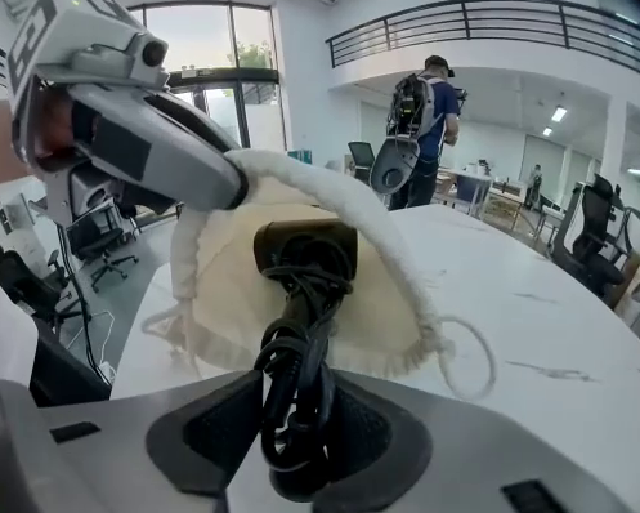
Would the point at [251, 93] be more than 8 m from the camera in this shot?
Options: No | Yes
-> No
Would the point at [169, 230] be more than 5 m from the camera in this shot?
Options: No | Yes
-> No
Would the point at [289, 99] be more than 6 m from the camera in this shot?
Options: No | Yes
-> No
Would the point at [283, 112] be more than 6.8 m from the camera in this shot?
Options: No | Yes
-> No
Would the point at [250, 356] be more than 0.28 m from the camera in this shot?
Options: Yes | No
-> No
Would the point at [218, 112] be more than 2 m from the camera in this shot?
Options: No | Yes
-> Yes
